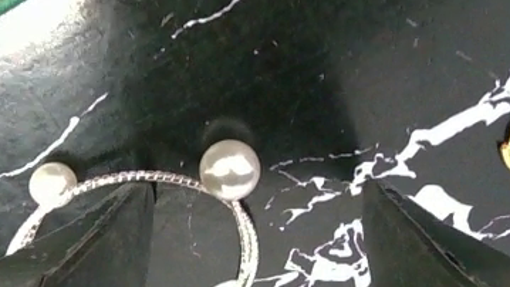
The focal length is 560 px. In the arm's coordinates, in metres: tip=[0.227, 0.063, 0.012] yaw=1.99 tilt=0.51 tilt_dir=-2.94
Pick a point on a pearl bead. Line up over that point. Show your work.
Pearl bead: pixel (51, 181)
Going straight down, the gripper lands at: (254, 189)
Offset right in the picture: about -0.053 m
Offset up in the picture: about 0.004 m
Picture right, in the arm's axes = (cos(yaw), sin(yaw)) = (cos(1.99), sin(1.99)) = (-0.407, 0.913)
Picture up, in the arm's axes = (-sin(yaw), cos(yaw)) = (-0.913, -0.407)
Move = offset right * picture right + offset up * picture up = -0.053 * (-0.407, 0.913) + 0.004 * (-0.913, -0.407) = (0.018, -0.050) m
Target = tip + move = (0.227, 0.063) + (0.018, -0.050) = (0.245, 0.013) m
Length of the move = sqrt(0.018^2 + (-0.050)^2) = 0.053 m
Lined up already (within 0.02 m)? 0.053 >= 0.02, so no
